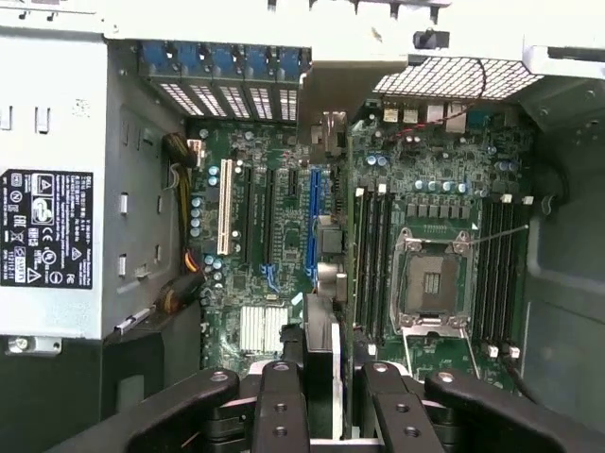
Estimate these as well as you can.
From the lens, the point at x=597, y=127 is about 27.0 centimetres away.
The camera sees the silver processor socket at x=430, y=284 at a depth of 35.4 centimetres.
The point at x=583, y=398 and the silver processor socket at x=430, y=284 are 14.1 centimetres apart.
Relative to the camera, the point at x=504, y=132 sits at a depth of 34.9 centimetres.
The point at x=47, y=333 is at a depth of 20.4 centimetres.
